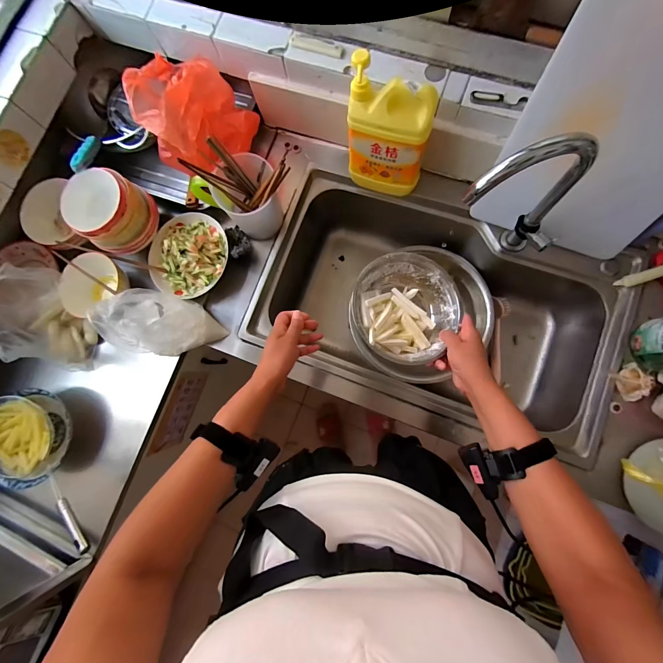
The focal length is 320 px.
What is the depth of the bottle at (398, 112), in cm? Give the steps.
Edge pixels: (367, 49), (367, 189)
Real span ~ 26.6 cm
Span in the image = 189 - 49 = 140 px
Depth = focal length * real span / span in the image = 320 * 26.6 / 140 = 60.8 cm
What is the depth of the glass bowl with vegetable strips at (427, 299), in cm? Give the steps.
Edge pixels: (403, 250), (403, 364)
Real span ~ 19.4 cm
Span in the image = 364 - 250 = 114 px
Depth = focal length * real span / span in the image = 320 * 19.4 / 114 = 54.5 cm
